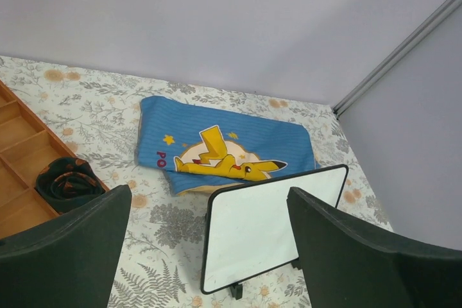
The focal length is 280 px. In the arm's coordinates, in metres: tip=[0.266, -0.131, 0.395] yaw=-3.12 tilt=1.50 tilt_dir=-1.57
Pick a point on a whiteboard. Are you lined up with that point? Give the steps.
Whiteboard: at (249, 246)
Where the gripper would land if it went straight down: (128, 300)
Error right in the image ≈ 0.179 m
Error up in the image ≈ 0.080 m
Image right, in the arm's axes = (cos(yaw), sin(yaw)) = (cos(-3.12), sin(-3.12)) = (-1.000, -0.022)
Image up, in the arm's axes = (-sin(yaw), cos(yaw)) = (0.022, -1.000)
Move = error right × image right + error up × image up = 0.179 × (-1.000, -0.022) + 0.080 × (0.022, -1.000) = (-0.177, -0.084) m
Target = tip + move = (0.266, -0.131) + (-0.177, -0.084) = (0.089, -0.215) m
Length of the move = √((-0.177)² + (-0.084)²) = 0.196 m
Lined up (within 0.02 m)? 0.196 ≥ 0.02, so no
